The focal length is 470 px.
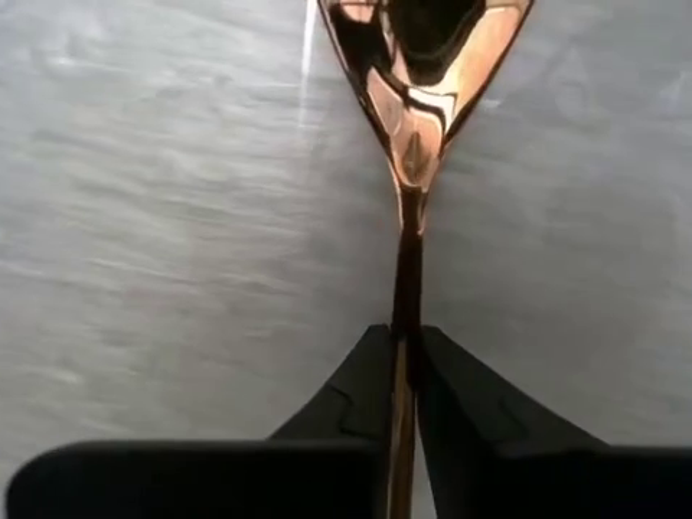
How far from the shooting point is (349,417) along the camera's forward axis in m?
0.063

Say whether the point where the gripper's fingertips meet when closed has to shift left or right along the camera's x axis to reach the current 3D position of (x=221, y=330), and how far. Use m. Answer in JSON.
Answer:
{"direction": "left", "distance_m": 0.038}

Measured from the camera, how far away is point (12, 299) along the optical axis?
0.093 meters

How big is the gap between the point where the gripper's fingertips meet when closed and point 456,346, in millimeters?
20

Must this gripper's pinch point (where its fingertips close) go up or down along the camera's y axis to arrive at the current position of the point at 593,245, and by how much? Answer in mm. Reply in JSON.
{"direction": "up", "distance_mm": 21}

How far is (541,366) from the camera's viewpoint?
89 mm

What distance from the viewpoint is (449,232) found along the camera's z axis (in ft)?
0.273

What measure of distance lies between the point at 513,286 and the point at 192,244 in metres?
0.060

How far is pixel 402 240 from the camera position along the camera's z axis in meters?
0.087

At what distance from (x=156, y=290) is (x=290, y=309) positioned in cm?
2.6

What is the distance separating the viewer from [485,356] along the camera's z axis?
0.295 ft

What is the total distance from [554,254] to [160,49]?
7.6 centimetres

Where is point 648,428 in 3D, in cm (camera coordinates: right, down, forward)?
(6.1, 3.4, 9.0)

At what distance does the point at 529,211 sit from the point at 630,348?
34 millimetres

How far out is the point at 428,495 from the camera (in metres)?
0.100

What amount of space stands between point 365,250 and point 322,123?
23 millimetres

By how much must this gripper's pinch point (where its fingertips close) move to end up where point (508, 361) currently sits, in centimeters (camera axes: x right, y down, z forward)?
(1.7, 0.1, -1.9)

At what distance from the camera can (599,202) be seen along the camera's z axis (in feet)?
0.256

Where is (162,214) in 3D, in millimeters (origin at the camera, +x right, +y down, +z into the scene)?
(-33, -8, 86)

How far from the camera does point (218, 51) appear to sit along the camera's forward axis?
7.7cm

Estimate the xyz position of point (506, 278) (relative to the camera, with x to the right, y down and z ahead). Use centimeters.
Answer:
(2.9, 0.4, 8.4)
